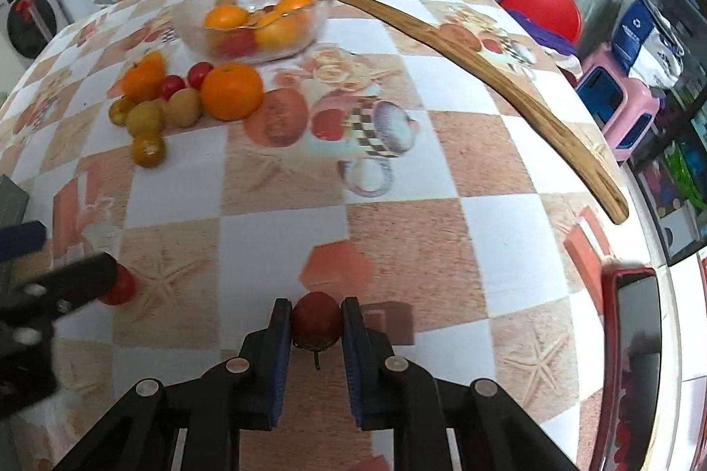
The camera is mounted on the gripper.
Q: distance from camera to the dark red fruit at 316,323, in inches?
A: approximately 4.3 in
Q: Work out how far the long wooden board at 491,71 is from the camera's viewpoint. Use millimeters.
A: approximately 182 mm
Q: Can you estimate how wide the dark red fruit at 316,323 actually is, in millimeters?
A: approximately 22 mm
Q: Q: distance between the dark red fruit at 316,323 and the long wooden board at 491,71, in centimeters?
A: approximately 22.7 cm
